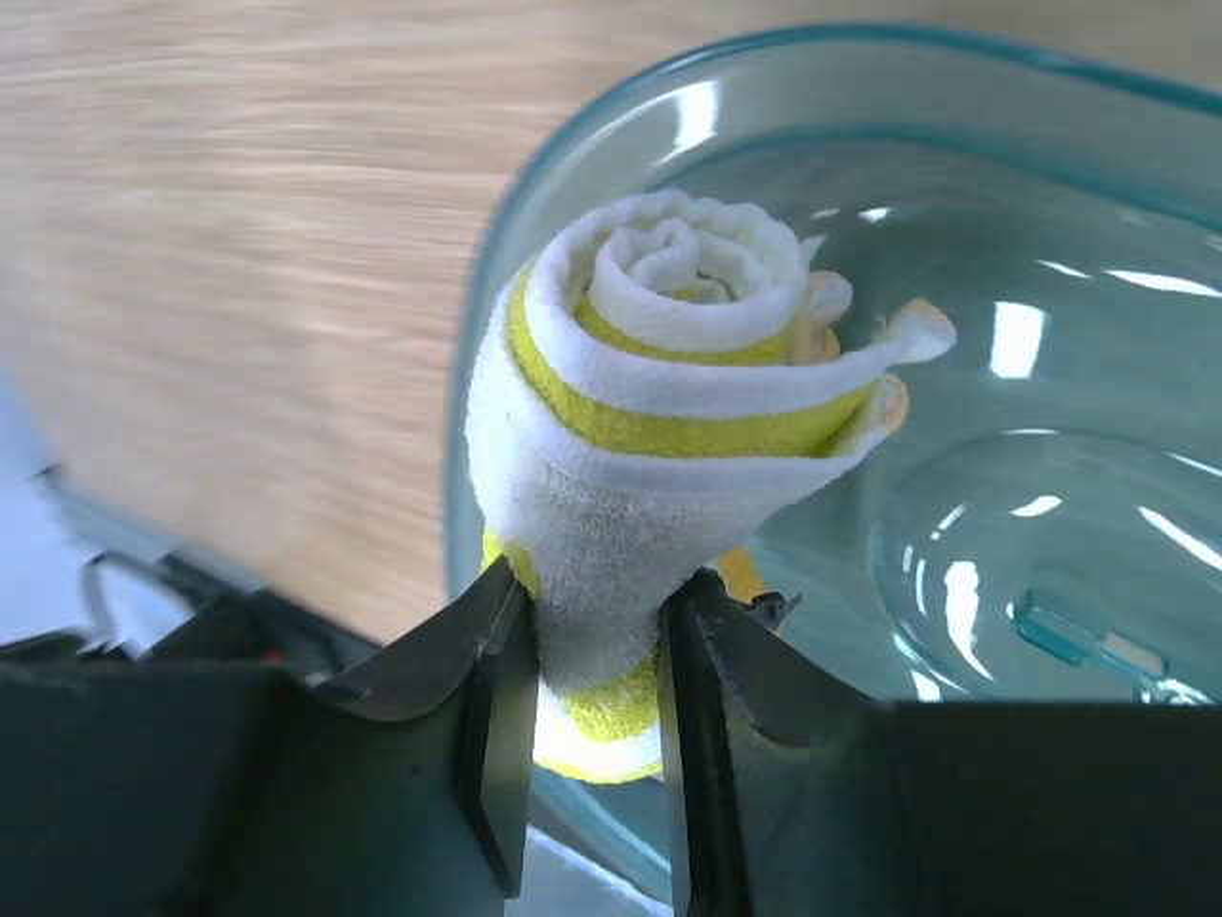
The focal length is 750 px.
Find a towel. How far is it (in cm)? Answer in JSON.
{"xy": [669, 392], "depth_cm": 9.1}
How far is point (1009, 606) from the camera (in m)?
0.208
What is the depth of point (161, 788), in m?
0.031
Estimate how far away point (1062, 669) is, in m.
0.210
